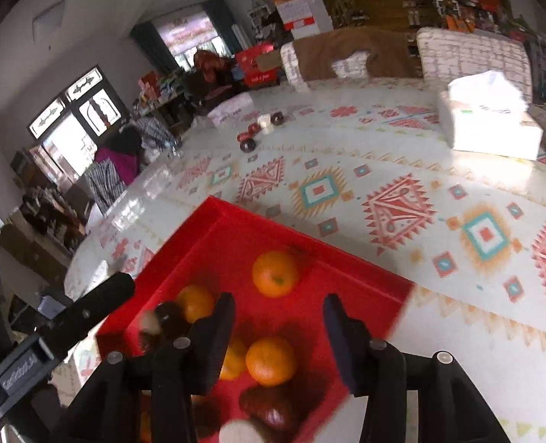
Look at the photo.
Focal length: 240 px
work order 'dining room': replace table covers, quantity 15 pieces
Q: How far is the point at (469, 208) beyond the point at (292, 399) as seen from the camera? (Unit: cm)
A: approximately 4cm
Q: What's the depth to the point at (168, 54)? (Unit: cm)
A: approximately 395cm
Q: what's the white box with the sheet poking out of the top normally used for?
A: it holds tissues so you can pull one out to wipe your hands, face or small spills.
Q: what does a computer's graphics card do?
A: it works out the images and video that get shown on the screen.
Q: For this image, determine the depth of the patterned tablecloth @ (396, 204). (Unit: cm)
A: approximately 21cm
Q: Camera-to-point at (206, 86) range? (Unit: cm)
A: approximately 300cm
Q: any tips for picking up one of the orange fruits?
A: grip it gently around its sides so you don't squash it or knock the other things in the tray.
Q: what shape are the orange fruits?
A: round, like little balls
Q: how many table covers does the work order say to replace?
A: 15 pieces
